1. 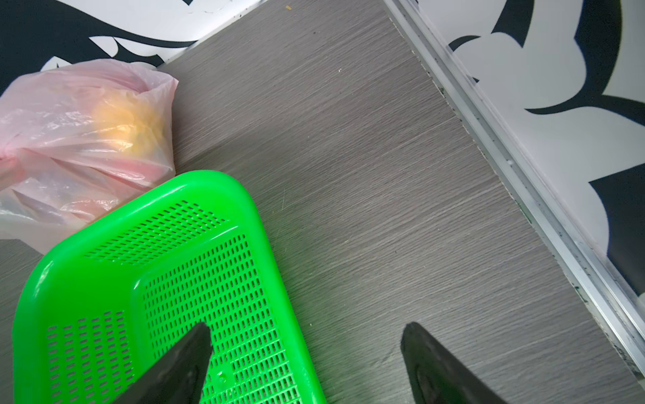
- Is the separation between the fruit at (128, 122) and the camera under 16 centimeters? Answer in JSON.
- {"answer": false}
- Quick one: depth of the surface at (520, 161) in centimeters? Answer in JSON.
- {"answer_cm": 28.3}
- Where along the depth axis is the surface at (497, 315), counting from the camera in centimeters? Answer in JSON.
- {"answer_cm": 22.6}
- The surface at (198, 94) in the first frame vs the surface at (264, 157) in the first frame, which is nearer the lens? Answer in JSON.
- {"answer": "surface at (264, 157) in the first frame"}
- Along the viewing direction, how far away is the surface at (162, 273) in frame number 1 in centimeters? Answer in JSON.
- {"answer_cm": 30.8}
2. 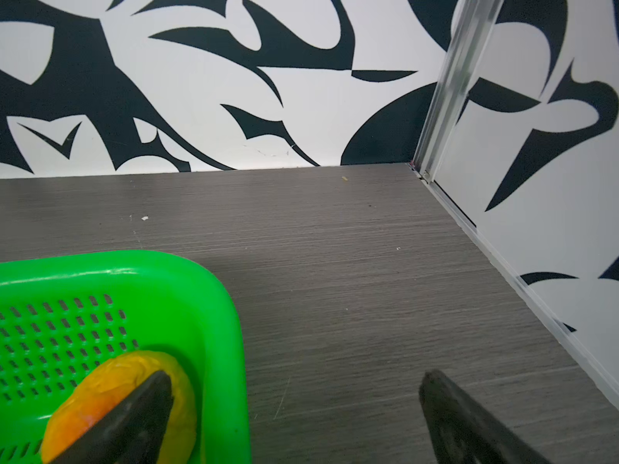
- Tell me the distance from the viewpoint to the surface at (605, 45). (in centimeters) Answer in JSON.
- {"answer_cm": 24.6}
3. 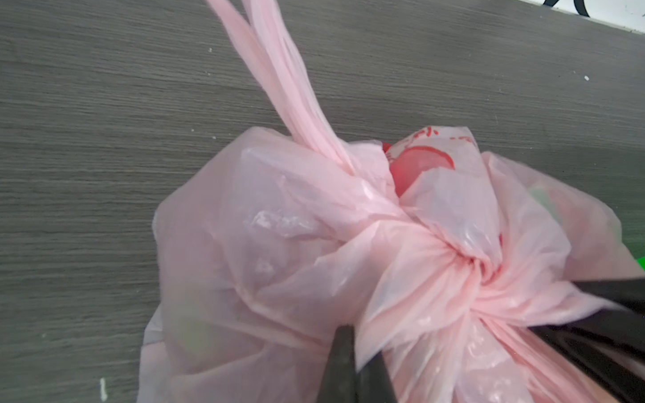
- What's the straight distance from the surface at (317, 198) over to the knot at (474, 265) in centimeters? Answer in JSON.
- {"answer_cm": 5.1}
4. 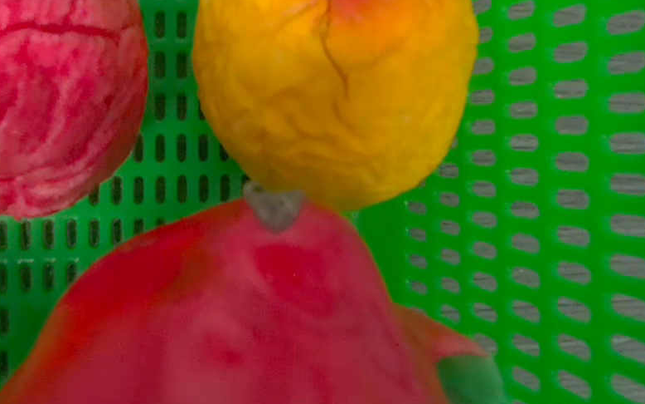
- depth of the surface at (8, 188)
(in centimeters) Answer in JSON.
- {"answer_cm": 10.1}
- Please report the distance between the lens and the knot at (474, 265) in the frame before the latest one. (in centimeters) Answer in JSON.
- {"answer_cm": 8.9}
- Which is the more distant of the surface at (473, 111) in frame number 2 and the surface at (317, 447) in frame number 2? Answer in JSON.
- {"answer": "surface at (473, 111) in frame number 2"}
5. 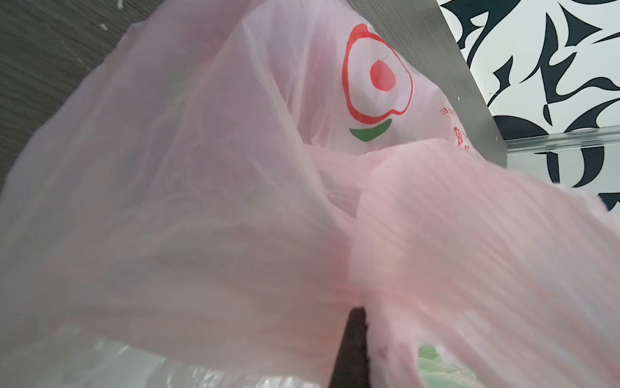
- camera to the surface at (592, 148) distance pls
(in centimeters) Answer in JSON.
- {"answer_cm": 73.7}
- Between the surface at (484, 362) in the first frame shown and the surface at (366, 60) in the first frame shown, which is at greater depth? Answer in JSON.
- {"answer": "surface at (366, 60) in the first frame shown"}
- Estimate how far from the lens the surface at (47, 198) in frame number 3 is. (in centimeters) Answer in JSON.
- {"answer_cm": 18.8}
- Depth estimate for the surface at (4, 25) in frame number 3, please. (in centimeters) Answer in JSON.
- {"answer_cm": 21.0}
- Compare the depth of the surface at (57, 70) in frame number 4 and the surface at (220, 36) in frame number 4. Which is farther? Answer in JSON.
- {"answer": "surface at (220, 36) in frame number 4"}
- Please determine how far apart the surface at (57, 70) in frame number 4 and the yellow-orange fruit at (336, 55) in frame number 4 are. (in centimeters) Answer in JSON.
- {"answer_cm": 5.2}
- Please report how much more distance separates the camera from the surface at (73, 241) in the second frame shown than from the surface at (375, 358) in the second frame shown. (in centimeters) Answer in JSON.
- {"answer_cm": 8.6}
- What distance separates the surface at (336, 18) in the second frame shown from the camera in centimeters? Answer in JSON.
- {"answer_cm": 36.4}
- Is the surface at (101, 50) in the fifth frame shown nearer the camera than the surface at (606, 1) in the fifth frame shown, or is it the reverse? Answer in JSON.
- {"answer": "surface at (101, 50) in the fifth frame shown"}
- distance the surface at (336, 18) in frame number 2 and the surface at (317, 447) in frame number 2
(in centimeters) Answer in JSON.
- {"answer_cm": 45.3}
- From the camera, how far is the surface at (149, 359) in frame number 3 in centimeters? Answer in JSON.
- {"answer_cm": 17.6}
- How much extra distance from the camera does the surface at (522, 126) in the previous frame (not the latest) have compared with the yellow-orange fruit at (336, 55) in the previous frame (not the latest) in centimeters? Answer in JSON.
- {"answer_cm": 3.3}
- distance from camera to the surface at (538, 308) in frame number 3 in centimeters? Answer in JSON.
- {"answer_cm": 9.0}
